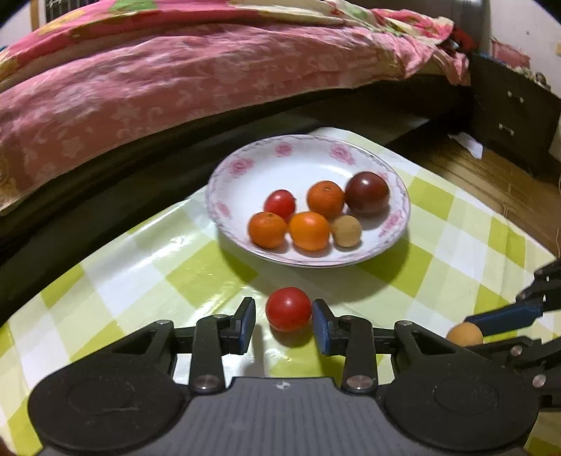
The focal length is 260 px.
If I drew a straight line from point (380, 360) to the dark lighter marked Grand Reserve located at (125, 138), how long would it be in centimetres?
No dark lighter marked Grand Reserve visible
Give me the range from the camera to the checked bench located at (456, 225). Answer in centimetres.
Roughly 23.6cm
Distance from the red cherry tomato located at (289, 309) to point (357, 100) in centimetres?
Roughly 39.6cm
